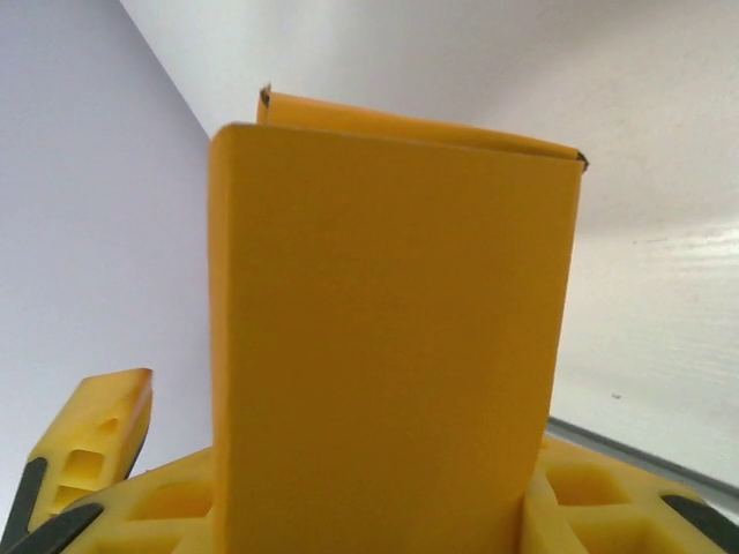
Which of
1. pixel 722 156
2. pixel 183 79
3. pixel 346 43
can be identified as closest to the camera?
pixel 722 156

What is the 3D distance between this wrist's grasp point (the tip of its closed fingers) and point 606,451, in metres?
0.26

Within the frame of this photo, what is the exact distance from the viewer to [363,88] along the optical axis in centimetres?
27.3

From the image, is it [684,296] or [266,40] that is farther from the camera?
[266,40]

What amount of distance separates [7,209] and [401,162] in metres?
0.76

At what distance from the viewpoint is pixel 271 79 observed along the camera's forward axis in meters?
0.37

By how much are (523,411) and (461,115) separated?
0.612ft

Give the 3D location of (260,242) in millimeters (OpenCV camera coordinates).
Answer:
(-12, -4, 50)

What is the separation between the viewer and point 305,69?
31.5 centimetres

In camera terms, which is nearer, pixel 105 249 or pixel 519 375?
pixel 519 375

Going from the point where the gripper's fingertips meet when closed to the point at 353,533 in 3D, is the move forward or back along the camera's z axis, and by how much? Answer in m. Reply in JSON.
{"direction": "back", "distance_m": 0.036}

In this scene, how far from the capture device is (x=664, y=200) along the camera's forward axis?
0.529 feet

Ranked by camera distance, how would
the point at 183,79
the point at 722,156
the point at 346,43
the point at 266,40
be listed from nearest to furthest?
the point at 722,156 → the point at 346,43 → the point at 266,40 → the point at 183,79

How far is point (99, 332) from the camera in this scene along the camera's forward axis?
0.68 meters

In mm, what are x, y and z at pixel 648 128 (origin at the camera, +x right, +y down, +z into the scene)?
(93, -50, 151)

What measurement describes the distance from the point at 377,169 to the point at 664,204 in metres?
0.15

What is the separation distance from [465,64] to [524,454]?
0.18m

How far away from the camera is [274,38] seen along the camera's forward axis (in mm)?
325

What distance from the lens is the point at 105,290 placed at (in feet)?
2.22

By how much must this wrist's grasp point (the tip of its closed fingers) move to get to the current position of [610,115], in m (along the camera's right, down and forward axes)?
(0.084, -0.093, 0.066)

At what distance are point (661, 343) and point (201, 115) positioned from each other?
61.3 centimetres

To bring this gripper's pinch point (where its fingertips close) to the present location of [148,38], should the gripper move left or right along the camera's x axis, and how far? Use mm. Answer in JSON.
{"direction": "left", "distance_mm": 307}

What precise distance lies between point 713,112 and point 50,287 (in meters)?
0.76

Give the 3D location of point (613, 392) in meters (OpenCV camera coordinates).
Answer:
(0.135, 0.065, 0.250)

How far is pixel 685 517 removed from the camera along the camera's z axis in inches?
2.29

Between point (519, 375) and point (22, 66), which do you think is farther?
point (22, 66)

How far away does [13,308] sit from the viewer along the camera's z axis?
0.62 meters
